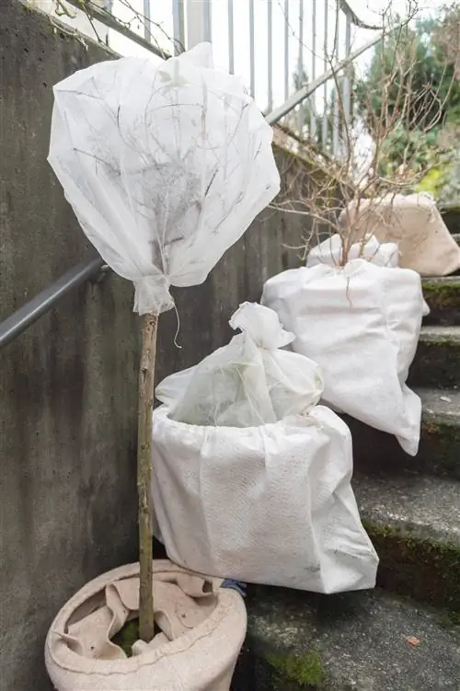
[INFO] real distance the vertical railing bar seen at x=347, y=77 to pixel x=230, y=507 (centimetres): 210.8
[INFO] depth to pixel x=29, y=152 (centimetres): 112.5
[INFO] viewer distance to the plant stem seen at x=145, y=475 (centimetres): 109.8
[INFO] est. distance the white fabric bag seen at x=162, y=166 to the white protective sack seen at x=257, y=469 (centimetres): 63.6
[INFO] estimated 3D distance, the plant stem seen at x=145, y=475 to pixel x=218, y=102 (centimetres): 72.7
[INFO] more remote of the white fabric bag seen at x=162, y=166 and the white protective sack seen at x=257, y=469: white protective sack
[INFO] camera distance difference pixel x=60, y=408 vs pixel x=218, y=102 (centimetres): 19.4
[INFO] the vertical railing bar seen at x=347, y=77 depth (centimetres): 248.7
